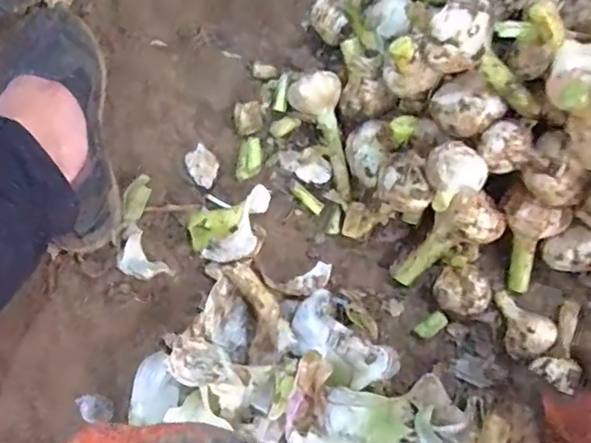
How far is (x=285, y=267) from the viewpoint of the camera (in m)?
0.507

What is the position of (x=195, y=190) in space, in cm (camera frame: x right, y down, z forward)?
(-9.5, -2.9, 51.6)

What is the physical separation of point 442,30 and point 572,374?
11.31 inches

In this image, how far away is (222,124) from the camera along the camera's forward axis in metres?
0.533

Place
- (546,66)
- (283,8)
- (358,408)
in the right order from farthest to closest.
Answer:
(283,8) → (358,408) → (546,66)

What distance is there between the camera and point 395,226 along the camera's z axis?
50.9 cm

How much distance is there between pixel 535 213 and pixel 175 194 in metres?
0.318

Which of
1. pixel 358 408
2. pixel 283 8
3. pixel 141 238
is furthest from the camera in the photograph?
pixel 283 8

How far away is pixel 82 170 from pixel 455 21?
0.316 meters

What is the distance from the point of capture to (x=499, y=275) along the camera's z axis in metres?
0.504

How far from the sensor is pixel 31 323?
19.37 inches

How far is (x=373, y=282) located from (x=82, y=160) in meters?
0.276

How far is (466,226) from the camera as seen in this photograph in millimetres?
460

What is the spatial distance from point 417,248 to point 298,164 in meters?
0.134

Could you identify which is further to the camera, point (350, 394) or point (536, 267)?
point (536, 267)

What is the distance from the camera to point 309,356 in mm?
433

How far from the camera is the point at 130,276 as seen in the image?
498 millimetres

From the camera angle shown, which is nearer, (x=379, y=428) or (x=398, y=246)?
(x=379, y=428)

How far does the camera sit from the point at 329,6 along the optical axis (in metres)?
0.509

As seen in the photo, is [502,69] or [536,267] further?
[536,267]

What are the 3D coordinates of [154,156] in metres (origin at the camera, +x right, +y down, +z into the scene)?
(-0.134, -0.062, 0.517)

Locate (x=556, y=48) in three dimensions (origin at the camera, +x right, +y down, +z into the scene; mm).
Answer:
(182, -121, 381)

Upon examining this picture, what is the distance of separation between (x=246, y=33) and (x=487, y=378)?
398mm
